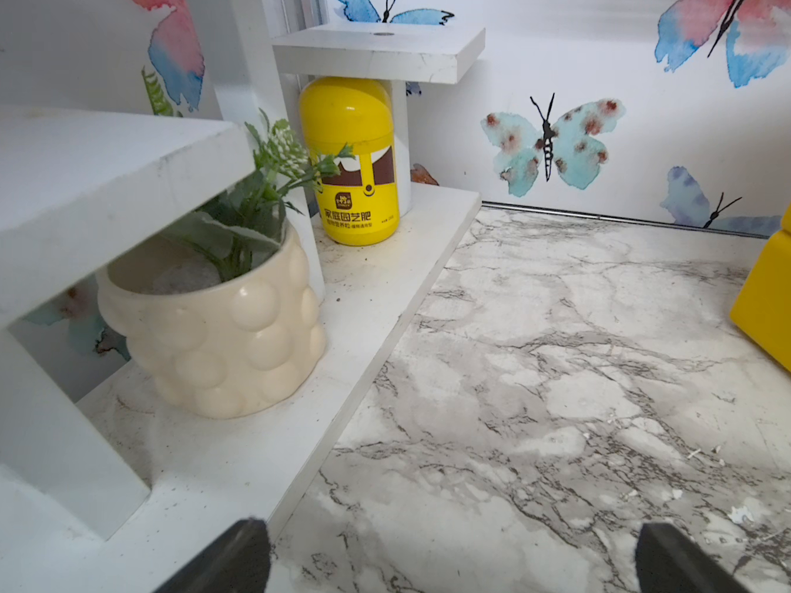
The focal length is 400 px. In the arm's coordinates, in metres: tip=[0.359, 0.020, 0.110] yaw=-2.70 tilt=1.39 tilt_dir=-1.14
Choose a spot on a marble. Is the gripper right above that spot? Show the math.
Marble: at (572, 408)
Going straight down, the gripper lands: below the image
Offset right in the image ≈ 0.081 m
Offset up in the image ≈ 0.121 m
Image right, in the arm's axes = (cos(yaw), sin(yaw)) = (cos(-2.70), sin(-2.70)) = (-0.904, -0.427)
Image up, in the arm's axes = (-sin(yaw), cos(yaw)) = (0.427, -0.904)
Move = offset right × image right + offset up × image up = 0.081 × (-0.904, -0.427) + 0.121 × (0.427, -0.904) = (-0.022, -0.144) m
Target = tip + move = (0.359, 0.020) + (-0.022, -0.144) = (0.337, -0.124) m
Distance to move = √((-0.022)² + (-0.144)²) = 0.146 m
Lined up (within 0.02 m)? 0.146 ≥ 0.02, so no
